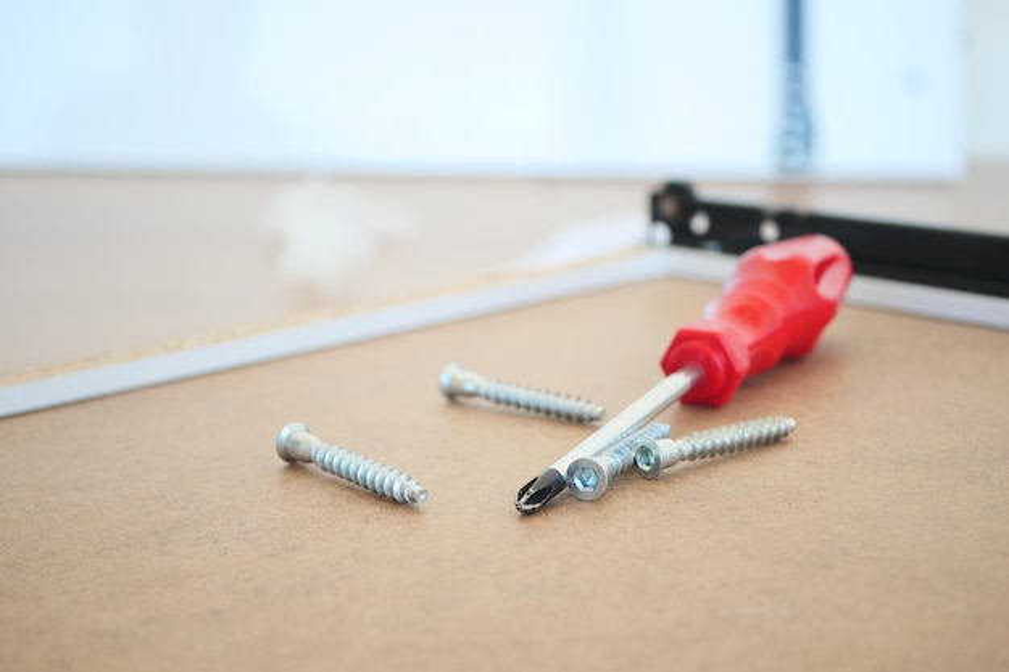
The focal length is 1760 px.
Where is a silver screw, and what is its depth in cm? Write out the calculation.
Position in the image: (518, 395)
Edge pixels: (440, 377), (603, 414)
Size in pixels = √((603 − 440)² + (414 − 377)²) = 167 px
Real size ≈ 4.9 cm
Depth = focal length × real size ÷ size in pixels = 1760 × 4.9 ÷ 167 = 51.6 cm
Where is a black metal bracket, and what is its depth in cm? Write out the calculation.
Position in the image: (851, 234)
Edge pixels: (651, 208), (1006, 269)
Size in pixels = √((1006 − 651)² + (269 − 208)²) = 360 px
Real size ≈ 13.0 cm
Depth = focal length × real size ÷ size in pixels = 1760 × 13.0 ÷ 360 = 63.6 cm
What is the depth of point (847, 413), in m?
0.512
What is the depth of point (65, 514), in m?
0.455
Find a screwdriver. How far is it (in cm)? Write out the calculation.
Position in the image: (729, 344)
Edge pixels: (516, 508), (842, 250)
Size in pixels = √((842 − 516)² + (508 − 250)²) = 416 px
Real size ≈ 12.6 cm
Depth = focal length × real size ÷ size in pixels = 1760 × 12.6 ÷ 416 = 53.3 cm
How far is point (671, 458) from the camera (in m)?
0.462
